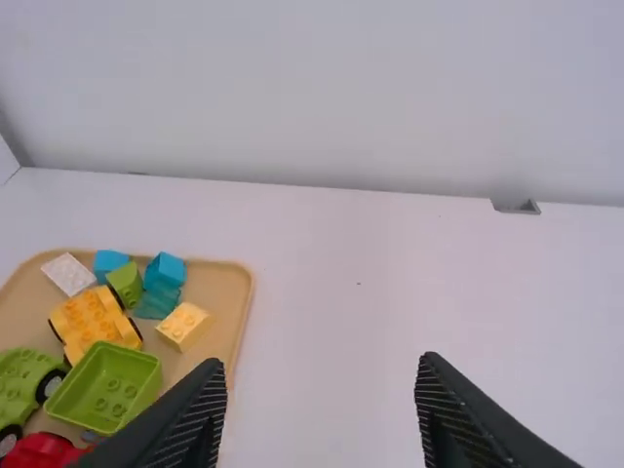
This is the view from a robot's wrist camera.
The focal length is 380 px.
How far ahead, along the approach direction, is the white studded brick near (x=68, y=275) from the gripper fingers (inches)? Number only. 11.1
How far ahead, along the approach direction, is the green wheeled block near (x=25, y=386) from the gripper fingers (inches)? Number only. 6.1
How far ahead, along the approach direction, is the small yellow brick near (x=181, y=325) from the gripper fingers (inches)? Number only. 8.6
How far ahead, along the approach direction, is the tan rectangular tray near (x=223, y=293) from the gripper fingers (inches)? Number only. 10.9
How far ahead, along the approach direction, is the red block near (x=38, y=452) from the gripper fingers (inches)? Number only. 4.2
How far ahead, along the approach direction, is the teal block near (x=155, y=299) from the gripper fingers (inches)? Number only. 9.9
What's the approach-axis offset to the green open-topped block near (x=105, y=386) from the fingertips (inches)? Number only. 6.2
Sideways distance, fingertips to the green open-topped block near (x=105, y=386) (inches)? Number only. Positive means right. -7.1
